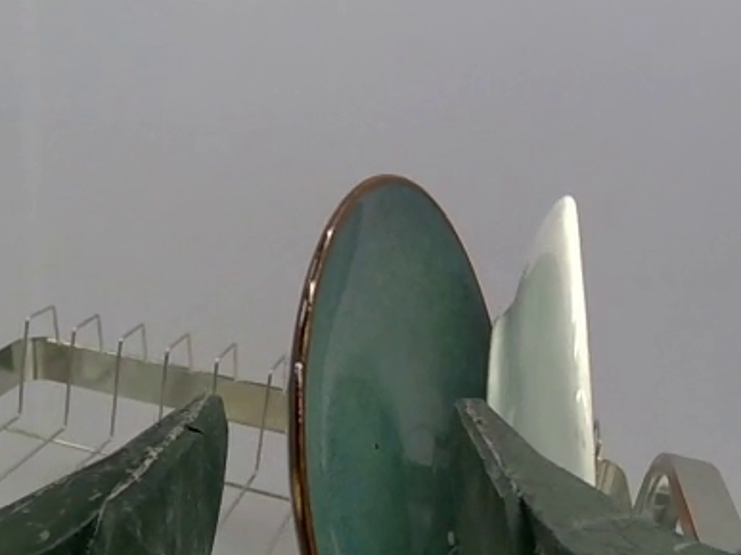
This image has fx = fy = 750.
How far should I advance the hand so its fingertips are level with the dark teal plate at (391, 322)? Approx. 77 mm.
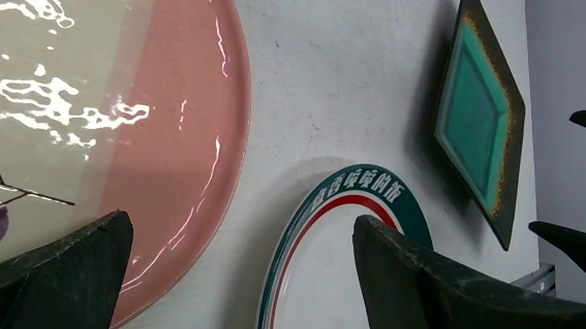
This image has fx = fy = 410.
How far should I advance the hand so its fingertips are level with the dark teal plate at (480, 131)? Approx. 237 mm.
